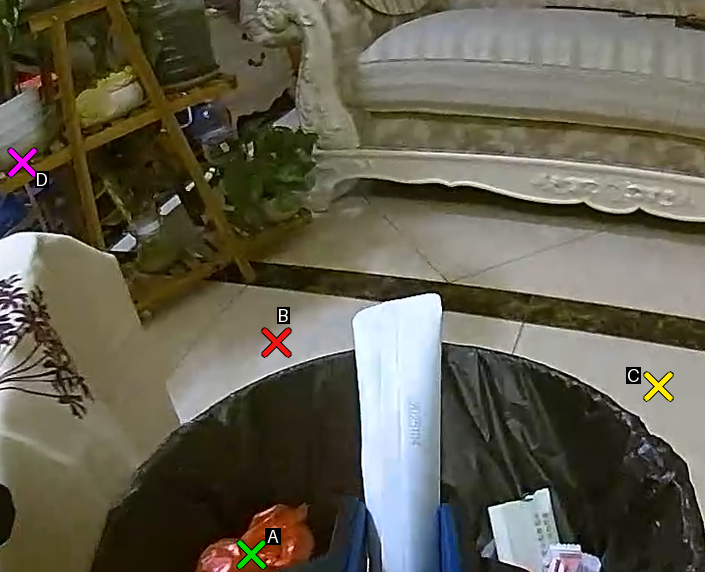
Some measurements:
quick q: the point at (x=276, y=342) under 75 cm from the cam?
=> no
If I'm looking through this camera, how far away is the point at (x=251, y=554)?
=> approx. 28.6 cm
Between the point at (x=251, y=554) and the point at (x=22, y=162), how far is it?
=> approx. 111.0 cm
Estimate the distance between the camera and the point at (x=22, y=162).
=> approx. 110.7 cm
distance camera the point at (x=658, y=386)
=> approx. 98.1 cm
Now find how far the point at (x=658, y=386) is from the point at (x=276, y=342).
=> approx. 76.9 cm
